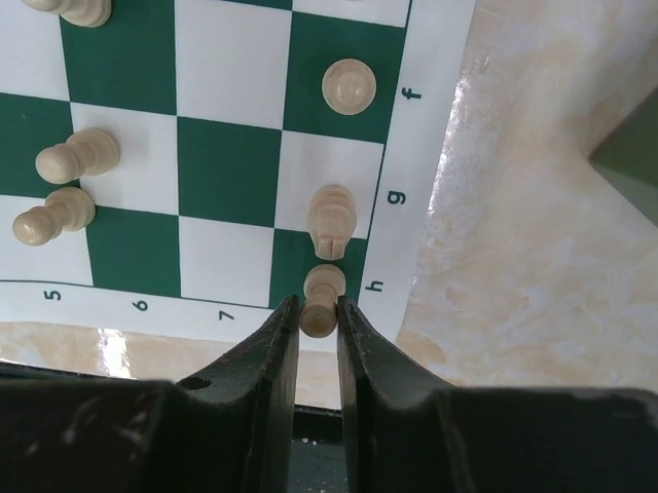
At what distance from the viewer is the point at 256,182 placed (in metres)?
0.149

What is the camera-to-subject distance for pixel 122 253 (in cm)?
16.2

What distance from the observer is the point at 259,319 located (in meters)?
0.174

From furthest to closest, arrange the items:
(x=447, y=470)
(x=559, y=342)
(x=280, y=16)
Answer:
(x=559, y=342) > (x=280, y=16) > (x=447, y=470)

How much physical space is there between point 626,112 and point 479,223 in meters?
0.061

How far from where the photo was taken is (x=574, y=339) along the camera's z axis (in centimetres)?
17.8

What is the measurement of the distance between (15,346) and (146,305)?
2.77 inches

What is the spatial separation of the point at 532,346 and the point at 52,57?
21.8cm

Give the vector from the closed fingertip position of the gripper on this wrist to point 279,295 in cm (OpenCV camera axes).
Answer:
(-1.7, -0.1, 2.0)

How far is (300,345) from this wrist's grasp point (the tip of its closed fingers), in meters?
0.039

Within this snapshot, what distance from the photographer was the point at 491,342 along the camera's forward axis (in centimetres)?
17.9

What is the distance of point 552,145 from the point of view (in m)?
0.143

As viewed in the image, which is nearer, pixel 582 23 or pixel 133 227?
pixel 582 23

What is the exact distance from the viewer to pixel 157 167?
14.7cm

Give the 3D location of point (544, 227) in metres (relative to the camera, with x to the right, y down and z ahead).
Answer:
(0.084, -0.009, 0.156)

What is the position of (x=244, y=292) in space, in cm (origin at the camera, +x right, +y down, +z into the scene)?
(-3.5, 1.8, 16.8)

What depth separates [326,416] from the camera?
201 mm

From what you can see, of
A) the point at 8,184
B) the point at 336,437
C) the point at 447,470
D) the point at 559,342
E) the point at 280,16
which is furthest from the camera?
the point at 336,437

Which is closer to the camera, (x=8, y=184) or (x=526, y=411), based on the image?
(x=526, y=411)

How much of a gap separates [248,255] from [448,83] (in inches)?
3.80

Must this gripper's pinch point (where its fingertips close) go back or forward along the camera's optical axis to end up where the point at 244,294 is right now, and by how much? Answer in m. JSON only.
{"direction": "forward", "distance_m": 0.020}

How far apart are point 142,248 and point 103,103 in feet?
0.181

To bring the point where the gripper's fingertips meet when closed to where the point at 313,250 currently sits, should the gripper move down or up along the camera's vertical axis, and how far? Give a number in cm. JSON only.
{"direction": "up", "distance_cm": 2.0}

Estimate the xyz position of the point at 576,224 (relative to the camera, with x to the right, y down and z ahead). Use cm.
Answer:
(9.6, -1.0, 15.5)

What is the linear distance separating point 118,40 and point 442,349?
17.3 cm

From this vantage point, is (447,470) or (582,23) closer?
(447,470)

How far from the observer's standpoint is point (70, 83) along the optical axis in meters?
0.136
